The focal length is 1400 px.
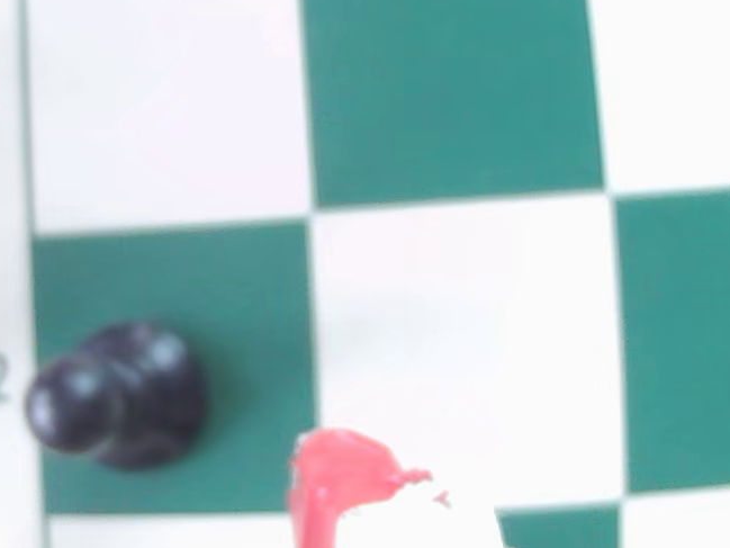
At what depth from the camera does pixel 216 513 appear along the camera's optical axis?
6.82 inches

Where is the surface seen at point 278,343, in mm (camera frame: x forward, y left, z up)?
(173, 11, -9)

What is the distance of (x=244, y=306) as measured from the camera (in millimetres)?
174

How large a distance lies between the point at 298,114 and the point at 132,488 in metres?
0.052

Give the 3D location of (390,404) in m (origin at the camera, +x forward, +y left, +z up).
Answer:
(0.171, -0.003, -0.016)

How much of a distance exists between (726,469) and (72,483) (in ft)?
0.275

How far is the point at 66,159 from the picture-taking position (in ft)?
0.583

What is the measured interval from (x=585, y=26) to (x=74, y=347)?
77 millimetres

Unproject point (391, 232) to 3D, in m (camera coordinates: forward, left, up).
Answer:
(0.172, -0.003, 0.005)

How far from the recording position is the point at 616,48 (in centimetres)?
16.9

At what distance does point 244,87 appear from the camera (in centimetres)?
17.5

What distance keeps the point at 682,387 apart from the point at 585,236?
22 millimetres

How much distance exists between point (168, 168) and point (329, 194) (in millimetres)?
21

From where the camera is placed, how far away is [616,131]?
0.553ft

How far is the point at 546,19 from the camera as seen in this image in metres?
0.170

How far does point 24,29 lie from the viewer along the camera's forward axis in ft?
0.587

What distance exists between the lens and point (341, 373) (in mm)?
172
